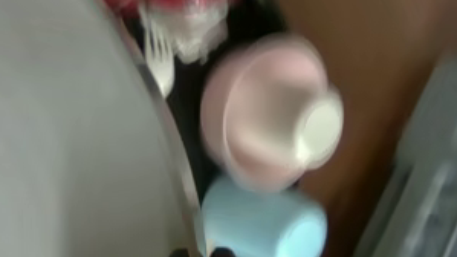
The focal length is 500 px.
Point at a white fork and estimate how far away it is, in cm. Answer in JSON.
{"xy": [156, 49], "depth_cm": 36.3}
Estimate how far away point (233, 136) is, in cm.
39.0
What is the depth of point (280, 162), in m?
0.38
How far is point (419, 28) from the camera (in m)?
0.62
